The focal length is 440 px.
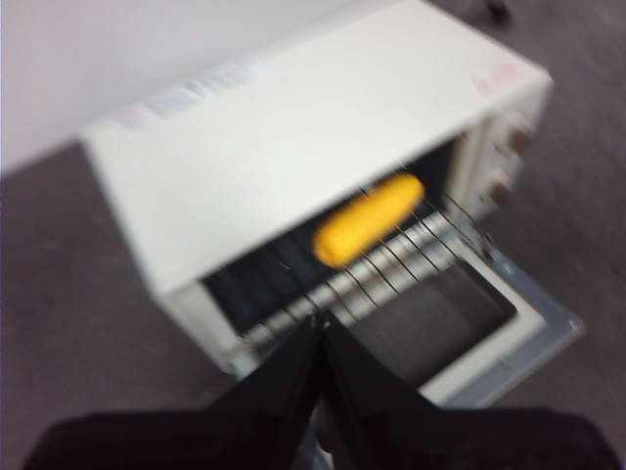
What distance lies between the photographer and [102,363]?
491 mm

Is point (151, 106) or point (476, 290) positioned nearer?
point (151, 106)

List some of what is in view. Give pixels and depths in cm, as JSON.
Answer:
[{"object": "corn", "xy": [369, 220], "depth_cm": 37.3}]

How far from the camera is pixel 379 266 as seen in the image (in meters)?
0.483

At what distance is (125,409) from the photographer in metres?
0.459

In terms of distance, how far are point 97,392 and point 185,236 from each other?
267 mm

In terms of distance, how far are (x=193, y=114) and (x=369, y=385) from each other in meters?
0.358

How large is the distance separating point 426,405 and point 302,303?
35.9 centimetres

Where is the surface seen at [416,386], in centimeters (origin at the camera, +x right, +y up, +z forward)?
(9.4, -14.7, 43.5)

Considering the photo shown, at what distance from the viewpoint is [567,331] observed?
1.330 ft

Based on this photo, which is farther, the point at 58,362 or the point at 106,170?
the point at 58,362

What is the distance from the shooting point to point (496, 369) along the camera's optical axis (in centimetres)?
39.7

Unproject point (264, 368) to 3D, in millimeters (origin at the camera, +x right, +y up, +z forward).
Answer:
(-12, -28, 94)

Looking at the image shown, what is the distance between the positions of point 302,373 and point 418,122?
29.8 cm

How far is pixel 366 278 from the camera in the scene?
47.7 centimetres

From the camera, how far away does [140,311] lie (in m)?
0.523

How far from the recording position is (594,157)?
22.61 inches
